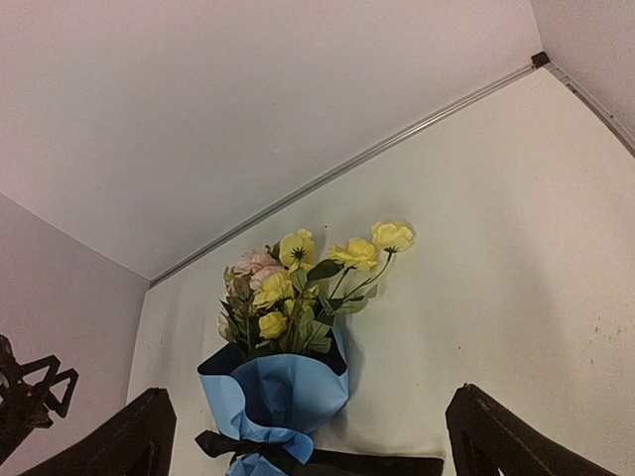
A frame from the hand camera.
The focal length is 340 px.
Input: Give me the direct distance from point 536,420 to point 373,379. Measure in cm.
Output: Approx. 20.0cm.
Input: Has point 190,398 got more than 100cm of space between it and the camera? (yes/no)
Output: No.
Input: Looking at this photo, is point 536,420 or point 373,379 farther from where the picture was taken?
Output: Point 373,379.
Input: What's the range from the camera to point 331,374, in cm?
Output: Approx. 37.4cm.
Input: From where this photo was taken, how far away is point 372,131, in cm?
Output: Approx. 59.7cm.
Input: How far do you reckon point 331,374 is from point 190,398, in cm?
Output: Approx. 35.9cm.
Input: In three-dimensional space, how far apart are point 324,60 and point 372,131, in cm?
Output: Approx. 16.5cm.
